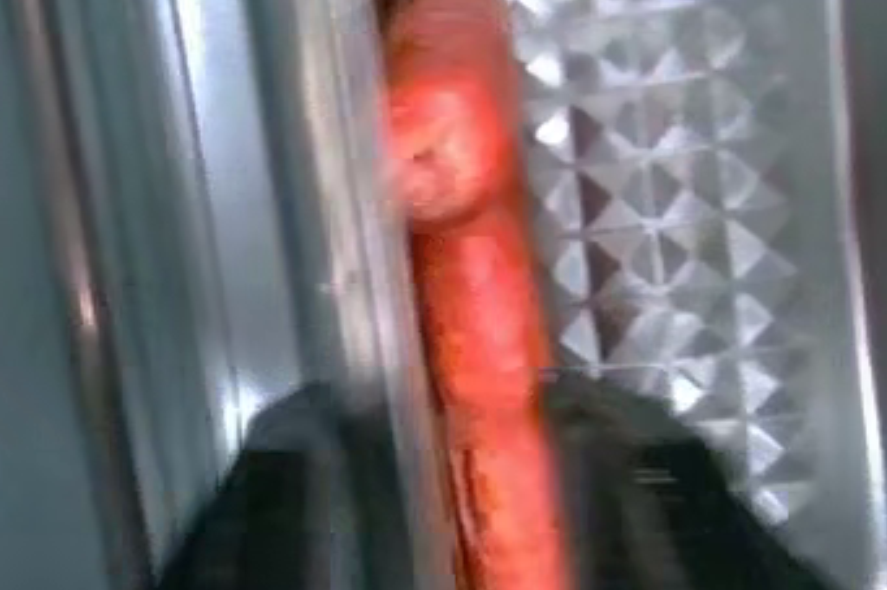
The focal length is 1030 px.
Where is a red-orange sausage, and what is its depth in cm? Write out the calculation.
Pixel: (485, 404)
Opposite edges: (427, 352), (548, 337)
Size in pixels = sqrt((548 - 427)**2 + (352 - 337)**2) = 122 px
True size ~ 1.2 cm
Depth = focal length * true size / size in pixels = 1030 * 1.2 / 122 = 10.1 cm
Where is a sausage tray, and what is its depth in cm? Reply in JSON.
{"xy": [347, 224], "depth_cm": 9.0}
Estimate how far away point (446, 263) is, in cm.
9.5
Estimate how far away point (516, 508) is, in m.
0.098
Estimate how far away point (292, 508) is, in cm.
7.8
